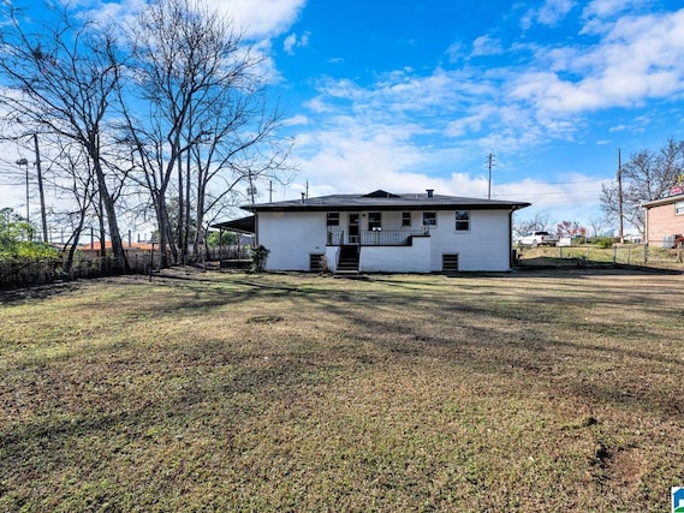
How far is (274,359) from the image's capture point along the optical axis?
399 cm

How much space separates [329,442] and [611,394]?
2468 millimetres

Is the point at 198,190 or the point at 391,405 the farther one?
the point at 198,190

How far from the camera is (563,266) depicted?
17853 mm

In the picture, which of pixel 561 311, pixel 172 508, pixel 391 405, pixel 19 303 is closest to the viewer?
pixel 172 508

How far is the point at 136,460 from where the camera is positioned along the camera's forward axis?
2180 mm

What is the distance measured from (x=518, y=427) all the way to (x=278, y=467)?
5.44ft

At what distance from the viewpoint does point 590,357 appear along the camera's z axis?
155 inches

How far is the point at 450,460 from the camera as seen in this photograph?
6.89ft

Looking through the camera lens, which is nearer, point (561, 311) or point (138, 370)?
point (138, 370)

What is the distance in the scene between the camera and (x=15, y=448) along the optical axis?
2.33m

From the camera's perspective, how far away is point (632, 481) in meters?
1.89

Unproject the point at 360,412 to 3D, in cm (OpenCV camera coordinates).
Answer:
(14, 120, 271)

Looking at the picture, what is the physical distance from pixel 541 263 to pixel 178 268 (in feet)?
63.6

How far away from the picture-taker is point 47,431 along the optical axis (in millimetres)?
2528

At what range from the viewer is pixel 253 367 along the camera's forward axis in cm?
376

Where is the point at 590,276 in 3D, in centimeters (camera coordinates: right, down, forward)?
(983, 81, 1361)

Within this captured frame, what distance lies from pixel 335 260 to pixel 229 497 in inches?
581

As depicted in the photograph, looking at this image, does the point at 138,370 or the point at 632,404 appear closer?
the point at 632,404

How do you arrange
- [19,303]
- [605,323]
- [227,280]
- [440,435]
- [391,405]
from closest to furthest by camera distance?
[440,435] → [391,405] → [605,323] → [19,303] → [227,280]

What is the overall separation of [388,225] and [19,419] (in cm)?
1662

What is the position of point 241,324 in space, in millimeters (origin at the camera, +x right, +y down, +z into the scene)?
(-1612, 1103, 5755)

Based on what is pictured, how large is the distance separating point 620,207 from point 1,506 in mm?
47302
